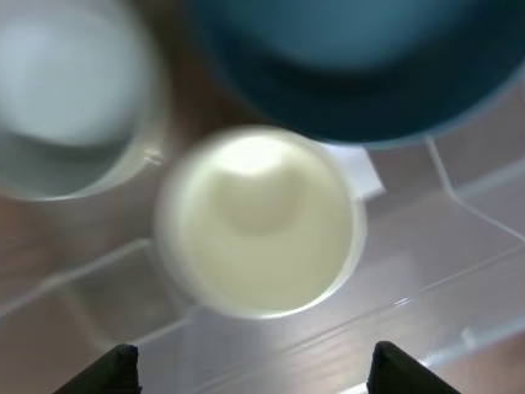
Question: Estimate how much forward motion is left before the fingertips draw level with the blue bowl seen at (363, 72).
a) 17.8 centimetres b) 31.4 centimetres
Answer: a

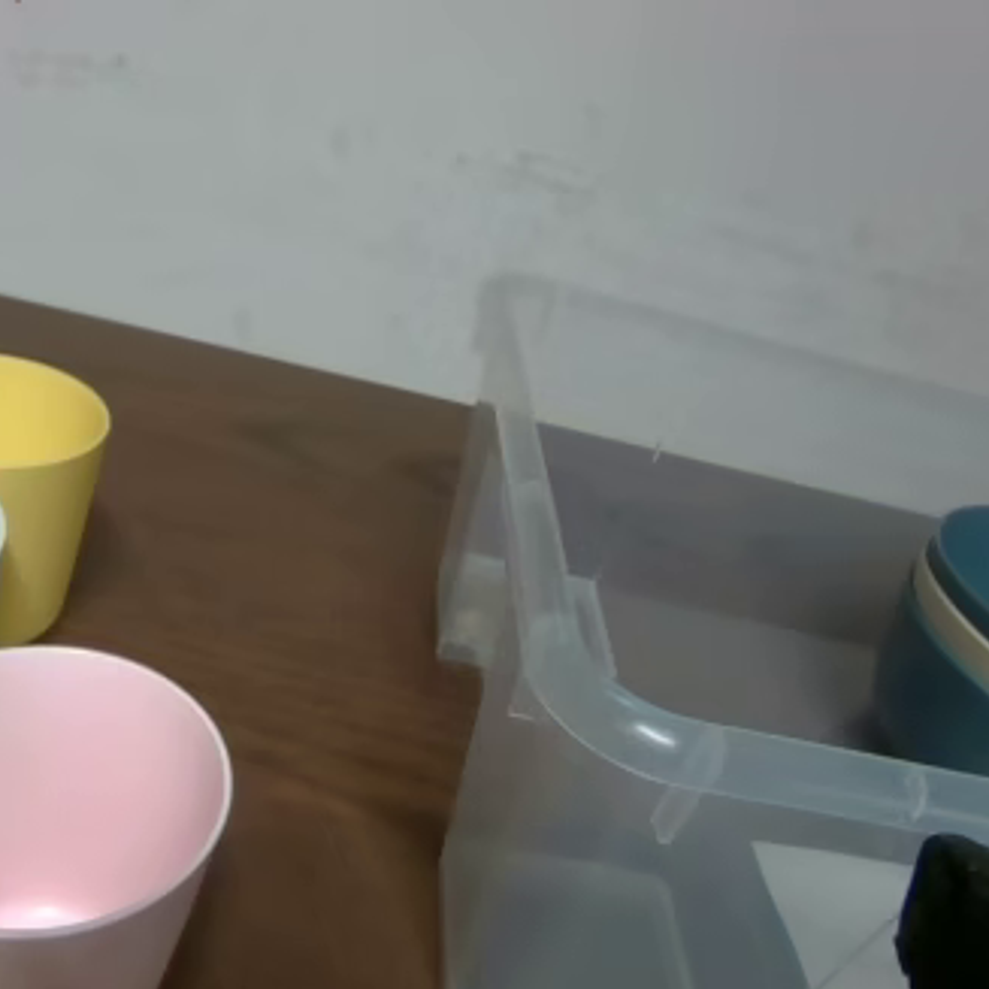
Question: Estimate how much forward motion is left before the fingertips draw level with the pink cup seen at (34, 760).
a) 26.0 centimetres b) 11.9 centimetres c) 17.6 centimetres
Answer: b

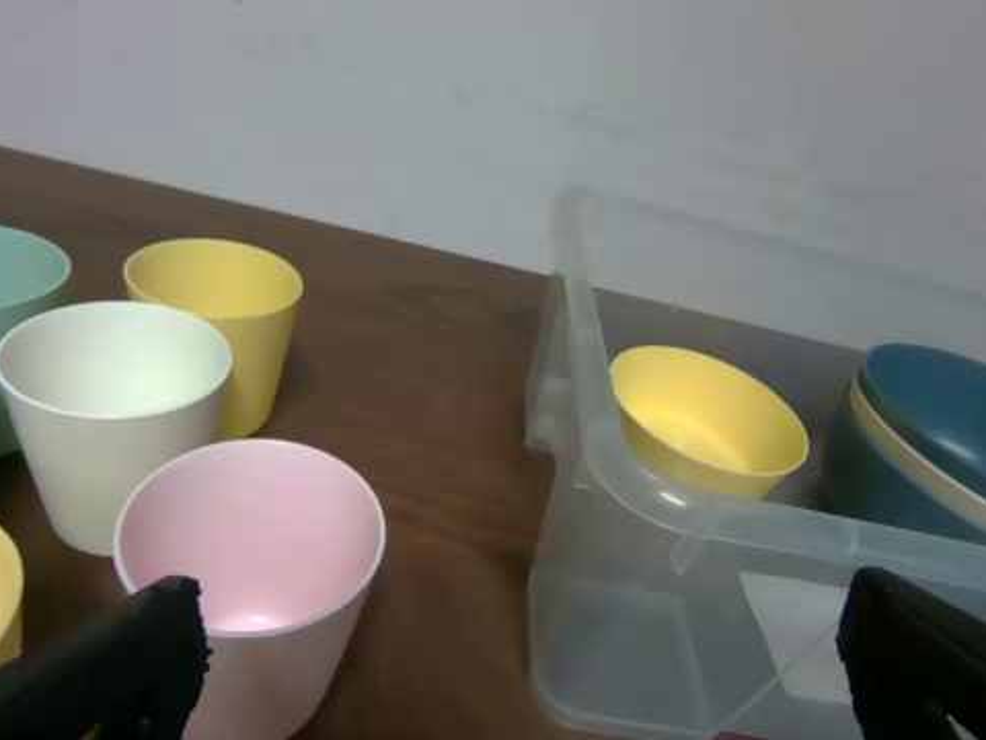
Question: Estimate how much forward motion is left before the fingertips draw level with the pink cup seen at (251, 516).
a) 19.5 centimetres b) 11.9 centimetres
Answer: b

